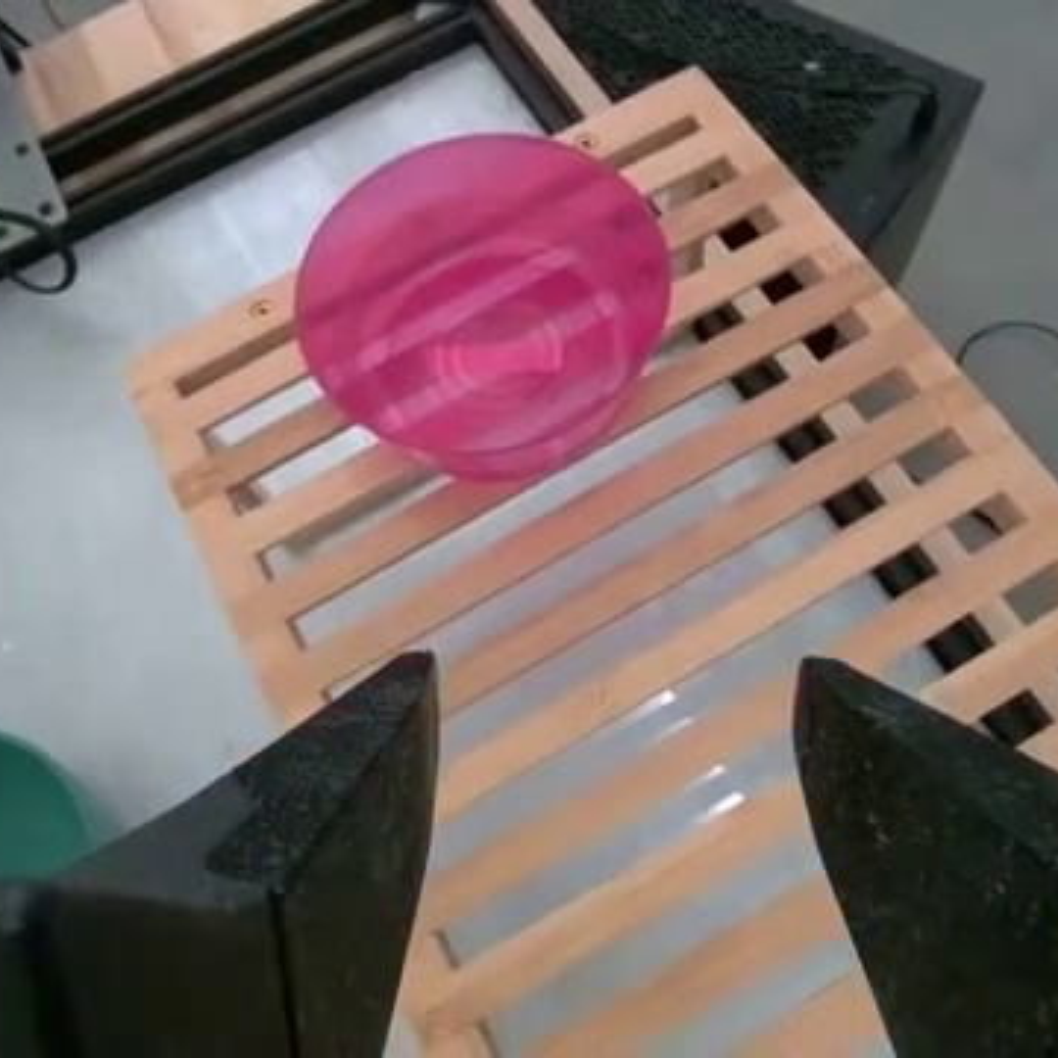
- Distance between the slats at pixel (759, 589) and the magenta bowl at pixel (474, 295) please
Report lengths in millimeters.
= 148
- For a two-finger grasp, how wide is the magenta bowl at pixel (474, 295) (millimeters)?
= 116
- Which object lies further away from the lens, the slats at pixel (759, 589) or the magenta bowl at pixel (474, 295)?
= magenta bowl
